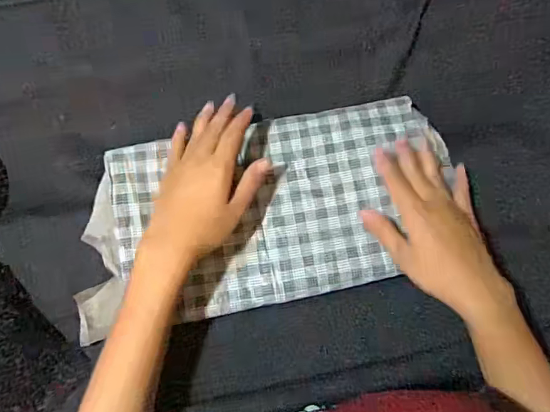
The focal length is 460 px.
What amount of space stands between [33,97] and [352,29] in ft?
1.146

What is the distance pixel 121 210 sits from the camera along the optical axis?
43.8 centimetres

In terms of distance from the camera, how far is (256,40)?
0.503m

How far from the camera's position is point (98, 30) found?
0.501m

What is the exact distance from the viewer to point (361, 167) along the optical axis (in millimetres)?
453

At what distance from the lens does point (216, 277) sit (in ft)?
1.430

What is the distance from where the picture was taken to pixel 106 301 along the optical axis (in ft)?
1.448

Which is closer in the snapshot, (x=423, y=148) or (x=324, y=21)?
(x=423, y=148)

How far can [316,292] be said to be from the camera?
1.411ft

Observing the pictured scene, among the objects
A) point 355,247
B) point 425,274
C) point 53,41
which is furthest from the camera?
point 53,41

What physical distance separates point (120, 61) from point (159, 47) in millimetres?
45

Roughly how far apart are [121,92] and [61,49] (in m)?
0.073

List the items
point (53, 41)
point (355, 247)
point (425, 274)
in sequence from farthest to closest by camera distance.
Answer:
point (53, 41), point (355, 247), point (425, 274)

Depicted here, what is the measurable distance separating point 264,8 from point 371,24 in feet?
0.378

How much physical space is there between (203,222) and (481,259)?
228 mm

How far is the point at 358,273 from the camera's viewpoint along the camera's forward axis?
430 millimetres

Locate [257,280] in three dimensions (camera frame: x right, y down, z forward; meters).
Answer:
(-0.016, 0.069, 0.433)

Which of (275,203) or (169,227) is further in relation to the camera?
(275,203)

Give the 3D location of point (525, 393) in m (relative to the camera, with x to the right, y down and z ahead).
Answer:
(0.191, 0.143, 0.354)

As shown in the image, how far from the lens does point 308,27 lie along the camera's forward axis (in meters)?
0.505

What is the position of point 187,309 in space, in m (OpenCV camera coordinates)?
(-0.081, 0.096, 0.428)

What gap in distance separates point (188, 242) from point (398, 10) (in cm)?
32.8

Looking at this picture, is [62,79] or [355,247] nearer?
[355,247]
